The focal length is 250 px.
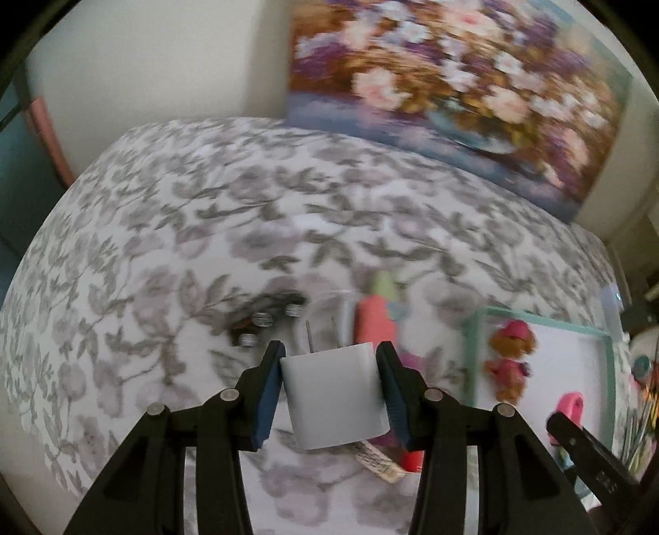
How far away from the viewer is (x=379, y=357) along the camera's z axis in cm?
10.3

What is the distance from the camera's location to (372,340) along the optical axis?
0.604ft

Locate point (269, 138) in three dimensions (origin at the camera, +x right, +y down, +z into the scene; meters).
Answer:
(-0.096, -0.239, 0.361)

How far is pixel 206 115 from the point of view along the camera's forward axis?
42.8cm

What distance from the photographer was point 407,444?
61mm

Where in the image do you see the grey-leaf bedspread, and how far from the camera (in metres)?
(206, 214), 0.272 metres

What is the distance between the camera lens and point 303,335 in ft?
0.642

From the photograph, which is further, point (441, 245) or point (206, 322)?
point (441, 245)

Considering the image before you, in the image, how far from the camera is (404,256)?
0.836ft

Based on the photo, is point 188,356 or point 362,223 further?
point 362,223

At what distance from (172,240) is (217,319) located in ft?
0.397

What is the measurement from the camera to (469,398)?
171mm

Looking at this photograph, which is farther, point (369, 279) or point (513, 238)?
point (513, 238)

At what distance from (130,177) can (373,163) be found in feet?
1.358

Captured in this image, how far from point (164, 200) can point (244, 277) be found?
190mm

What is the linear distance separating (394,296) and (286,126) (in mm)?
353

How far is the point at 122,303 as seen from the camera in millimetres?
210

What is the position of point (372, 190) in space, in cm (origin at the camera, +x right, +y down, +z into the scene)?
(5.6, -11.7, 30.2)

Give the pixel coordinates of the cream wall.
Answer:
[165, 54]
